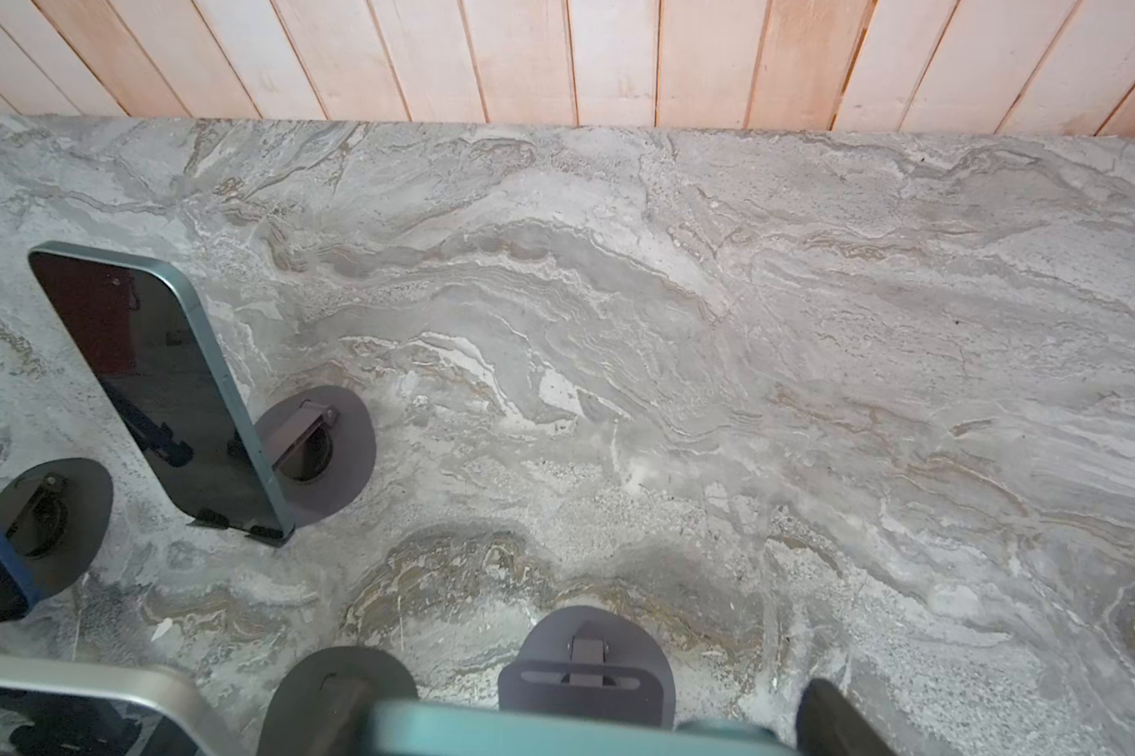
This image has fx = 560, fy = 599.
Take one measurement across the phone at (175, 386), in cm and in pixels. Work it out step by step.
Actual size ≈ 14.9 cm
Edges: (94, 249), (268, 542)
Size in pixels = √((268 - 94)² + (542 - 249)²) = 341 px
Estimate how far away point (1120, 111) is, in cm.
37.7
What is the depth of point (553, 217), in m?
0.405
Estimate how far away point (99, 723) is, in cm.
14.9
